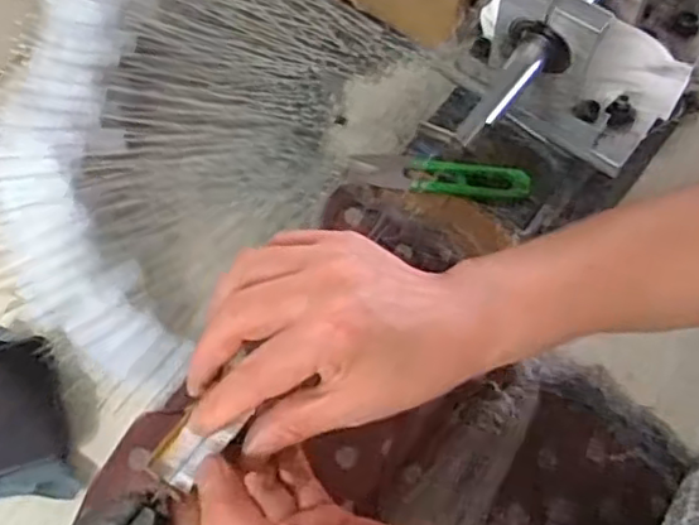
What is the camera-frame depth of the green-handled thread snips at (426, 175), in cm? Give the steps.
Edge pixels: (346, 166), (530, 188)
Real span across the view ≈ 12.3 cm
Span in the image = √((530 - 346)² + (188 - 166)²) = 185 px
Focal length ≈ 780 px
Distance = focal length · real span / span in the image = 780 · 12.3 / 185 = 51.9 cm
